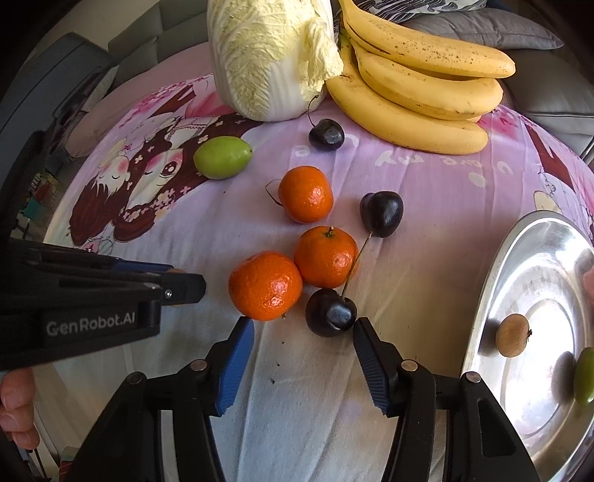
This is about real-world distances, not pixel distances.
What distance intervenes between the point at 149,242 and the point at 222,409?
16.4 cm

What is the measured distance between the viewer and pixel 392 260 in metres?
0.130

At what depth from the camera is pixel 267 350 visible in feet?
0.401

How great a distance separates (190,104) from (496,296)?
409 mm

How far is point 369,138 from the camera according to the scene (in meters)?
0.169

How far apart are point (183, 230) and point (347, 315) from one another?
0.459ft

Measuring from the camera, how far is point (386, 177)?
5.98 inches

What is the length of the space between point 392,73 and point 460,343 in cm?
19.2

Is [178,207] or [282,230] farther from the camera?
[178,207]

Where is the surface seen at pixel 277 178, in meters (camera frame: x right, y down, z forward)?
(-0.018, -0.063, 0.166)

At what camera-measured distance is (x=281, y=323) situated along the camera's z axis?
0.127 m

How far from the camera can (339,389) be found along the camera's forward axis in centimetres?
10.8

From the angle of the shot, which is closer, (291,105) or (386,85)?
(386,85)

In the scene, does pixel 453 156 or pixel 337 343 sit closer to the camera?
pixel 337 343

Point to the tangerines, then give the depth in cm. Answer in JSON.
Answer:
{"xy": [266, 286], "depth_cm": 10.8}

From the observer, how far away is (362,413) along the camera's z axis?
0.100 meters

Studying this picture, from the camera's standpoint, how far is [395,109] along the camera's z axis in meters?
0.143

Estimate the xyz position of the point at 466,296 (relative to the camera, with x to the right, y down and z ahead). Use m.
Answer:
(0.101, 0.022, 0.112)
